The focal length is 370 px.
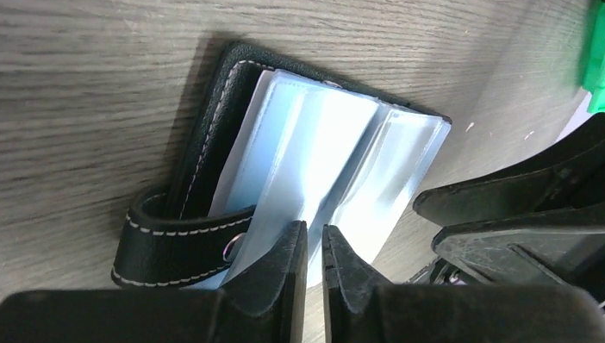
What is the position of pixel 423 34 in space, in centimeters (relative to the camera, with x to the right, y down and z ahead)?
(4.9, -5.5, 14.9)

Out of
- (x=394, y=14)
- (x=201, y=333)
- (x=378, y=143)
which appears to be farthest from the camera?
(x=378, y=143)

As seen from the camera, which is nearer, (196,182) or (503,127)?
(196,182)

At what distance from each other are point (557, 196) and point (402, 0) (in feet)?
0.492

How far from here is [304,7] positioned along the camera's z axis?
0.100 metres

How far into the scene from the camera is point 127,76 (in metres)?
0.078

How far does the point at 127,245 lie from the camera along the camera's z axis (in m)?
0.090

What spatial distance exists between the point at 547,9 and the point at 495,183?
0.129m

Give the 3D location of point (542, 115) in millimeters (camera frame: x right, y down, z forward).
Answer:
(276, -65, 416)

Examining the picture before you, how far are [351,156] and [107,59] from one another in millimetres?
92

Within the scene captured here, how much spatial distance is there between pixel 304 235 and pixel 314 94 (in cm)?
5.2

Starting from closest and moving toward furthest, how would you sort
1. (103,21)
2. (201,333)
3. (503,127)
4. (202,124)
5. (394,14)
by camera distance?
1. (201,333)
2. (103,21)
3. (202,124)
4. (394,14)
5. (503,127)

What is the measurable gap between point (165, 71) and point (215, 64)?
13mm

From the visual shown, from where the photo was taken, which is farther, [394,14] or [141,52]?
[394,14]

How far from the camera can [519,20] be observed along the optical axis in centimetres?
21.2

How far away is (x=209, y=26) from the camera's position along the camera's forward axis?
85mm

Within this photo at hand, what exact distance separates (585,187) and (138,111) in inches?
8.89

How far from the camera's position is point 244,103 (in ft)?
0.317

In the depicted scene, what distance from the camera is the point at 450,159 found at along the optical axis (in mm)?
263

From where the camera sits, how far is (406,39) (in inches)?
5.58

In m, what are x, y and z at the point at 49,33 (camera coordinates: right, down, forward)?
(-0.043, -0.024, 0.066)

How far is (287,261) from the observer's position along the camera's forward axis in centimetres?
10.0

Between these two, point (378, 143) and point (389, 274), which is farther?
point (389, 274)
